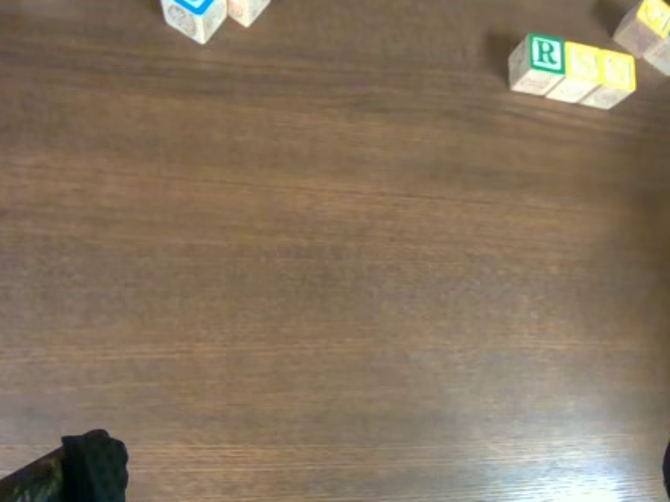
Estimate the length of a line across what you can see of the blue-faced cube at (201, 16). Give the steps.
True size: about 3.8 cm
Edges: (165, 16), (225, 16)
Size in the image = 225 - 165 = 60 px
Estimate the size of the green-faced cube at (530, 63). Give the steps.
True size: about 4.0 cm
Edges: (510, 60), (564, 68)
Size in the image = sqrt((564 - 510)^2 + (68 - 60)^2) = 55 px
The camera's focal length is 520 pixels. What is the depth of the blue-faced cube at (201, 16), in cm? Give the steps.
Distance = focal length * true size / size in the image = 520 * 3.8 / 60 = 32.9 cm
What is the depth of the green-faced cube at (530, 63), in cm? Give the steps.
Distance = focal length * true size / size in the image = 520 * 4.0 / 55 = 37.8 cm
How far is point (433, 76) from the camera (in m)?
0.386
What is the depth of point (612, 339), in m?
0.384
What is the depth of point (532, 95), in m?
0.405
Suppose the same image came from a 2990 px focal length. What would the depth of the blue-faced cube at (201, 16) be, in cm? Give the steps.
Distance = focal length * true size / size in the image = 2990 * 3.8 / 60 = 189.4 cm
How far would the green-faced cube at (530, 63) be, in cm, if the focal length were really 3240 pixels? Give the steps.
Distance = focal length * true size / size in the image = 3240 * 4.0 / 55 = 235.6 cm
